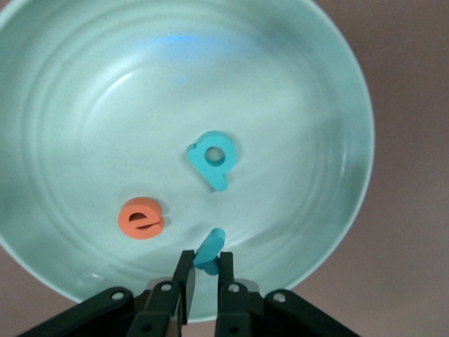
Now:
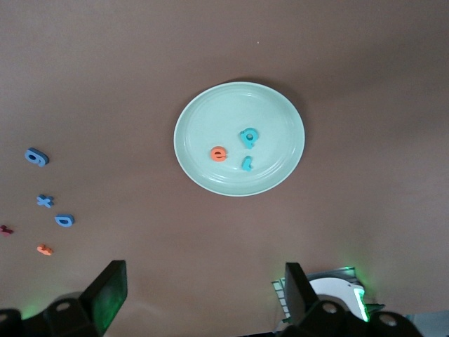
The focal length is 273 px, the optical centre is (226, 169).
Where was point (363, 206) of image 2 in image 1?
out of view
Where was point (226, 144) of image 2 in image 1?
[157, 190]
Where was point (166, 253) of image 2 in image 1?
out of view
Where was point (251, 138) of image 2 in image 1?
[220, 160]
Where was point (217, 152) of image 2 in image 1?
[137, 213]
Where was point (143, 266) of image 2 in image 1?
out of view
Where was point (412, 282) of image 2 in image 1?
out of view
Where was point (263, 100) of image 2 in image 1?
[231, 38]
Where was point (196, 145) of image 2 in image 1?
[74, 206]
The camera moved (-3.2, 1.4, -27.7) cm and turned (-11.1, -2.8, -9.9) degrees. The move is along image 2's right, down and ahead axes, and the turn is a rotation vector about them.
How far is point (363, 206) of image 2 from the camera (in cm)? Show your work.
Same point in image 1: out of view, so can't triangulate
Depth: about 51.4 cm
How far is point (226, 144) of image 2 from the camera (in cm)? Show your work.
Same point in image 1: (157, 190)
Lens distortion: small
Without the rotation = (157, 190) rotated by (11.1, 2.8, 9.9) degrees = (173, 126)
Parallax in x = 173 - 226 = -53 px
Pixels from centre = 173 - 226 = -53 px
Depth = (focal length * move right - pixels from centre * move ahead) / parallax = (273 * (-3.2) - (-53) * (-27.7)) / (-53) = (-873.6 - 1468.1) / (-53) = -2341.7 / (-53) = 44.2 cm
